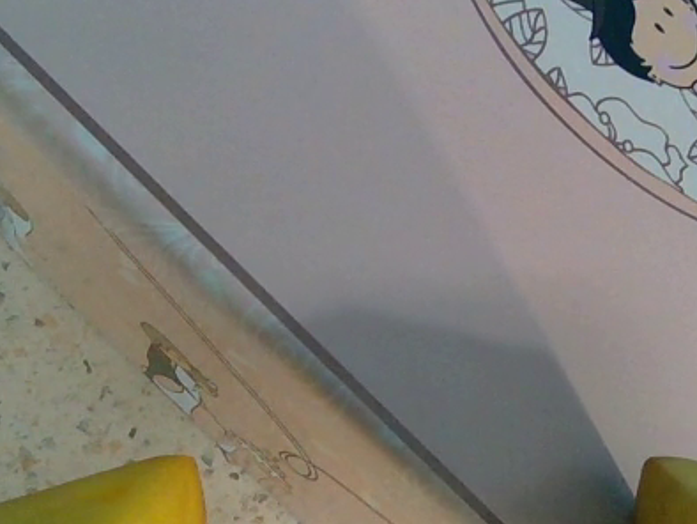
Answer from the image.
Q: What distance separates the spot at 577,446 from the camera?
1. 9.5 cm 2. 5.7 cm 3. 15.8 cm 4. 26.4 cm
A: 1. 9.5 cm
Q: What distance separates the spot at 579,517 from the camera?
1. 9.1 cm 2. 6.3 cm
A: 1. 9.1 cm
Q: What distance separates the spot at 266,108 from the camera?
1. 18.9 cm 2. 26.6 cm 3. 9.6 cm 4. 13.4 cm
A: 3. 9.6 cm
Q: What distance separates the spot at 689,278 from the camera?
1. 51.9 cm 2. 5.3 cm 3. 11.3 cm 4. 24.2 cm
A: 3. 11.3 cm
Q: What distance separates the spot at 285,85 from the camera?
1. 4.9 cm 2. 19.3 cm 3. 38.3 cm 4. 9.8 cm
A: 4. 9.8 cm
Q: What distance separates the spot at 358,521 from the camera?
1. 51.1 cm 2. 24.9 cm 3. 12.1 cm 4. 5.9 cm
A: 3. 12.1 cm
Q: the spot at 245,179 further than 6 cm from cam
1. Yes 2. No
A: 1. Yes
